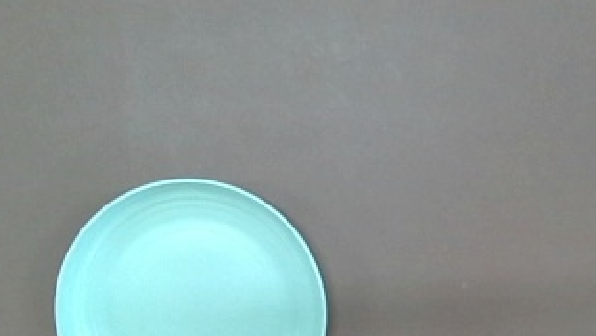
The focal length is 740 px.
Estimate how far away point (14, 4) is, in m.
0.534
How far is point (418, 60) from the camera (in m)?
0.541
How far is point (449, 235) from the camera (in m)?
0.558
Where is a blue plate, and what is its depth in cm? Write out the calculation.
Location: (190, 290)
Endpoints: (56, 312), (324, 312)
Apparent span = 324 - 56 = 268 px
True span ≈ 19.7 cm
Distance = focal length × true span / apparent span = 740 × 19.7 / 268 = 54.4 cm
